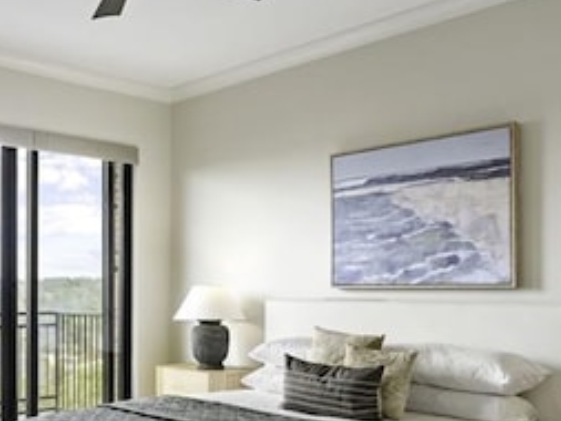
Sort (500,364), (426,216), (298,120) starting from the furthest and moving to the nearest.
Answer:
(298,120) > (426,216) > (500,364)

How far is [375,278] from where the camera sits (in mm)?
4283

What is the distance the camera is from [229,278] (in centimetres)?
515

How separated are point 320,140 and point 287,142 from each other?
0.94ft

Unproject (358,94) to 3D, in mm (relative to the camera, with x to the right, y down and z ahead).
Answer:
(447, -700, 4557)

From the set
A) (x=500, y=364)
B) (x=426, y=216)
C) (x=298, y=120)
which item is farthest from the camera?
(x=298, y=120)

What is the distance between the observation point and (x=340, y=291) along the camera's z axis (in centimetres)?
448

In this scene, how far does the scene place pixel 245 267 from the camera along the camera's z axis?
16.6 feet

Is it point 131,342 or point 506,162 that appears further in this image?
point 131,342

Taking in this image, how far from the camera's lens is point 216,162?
5347mm

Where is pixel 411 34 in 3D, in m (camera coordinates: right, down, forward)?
(0.72, -1.00, 4.36)

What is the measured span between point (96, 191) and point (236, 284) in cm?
129

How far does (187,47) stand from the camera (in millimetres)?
4695

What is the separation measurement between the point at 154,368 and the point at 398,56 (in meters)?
2.84

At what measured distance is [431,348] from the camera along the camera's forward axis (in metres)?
3.61

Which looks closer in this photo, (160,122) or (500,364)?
(500,364)

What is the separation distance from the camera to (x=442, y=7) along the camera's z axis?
4162mm

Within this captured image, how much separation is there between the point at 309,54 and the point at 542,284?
209cm

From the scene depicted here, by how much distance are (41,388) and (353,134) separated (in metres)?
2.75

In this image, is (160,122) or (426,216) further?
(160,122)

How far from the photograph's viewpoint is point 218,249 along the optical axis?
206 inches

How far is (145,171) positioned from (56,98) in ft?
3.05

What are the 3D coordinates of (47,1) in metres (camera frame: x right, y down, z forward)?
(-1.29, -1.14, 3.81)
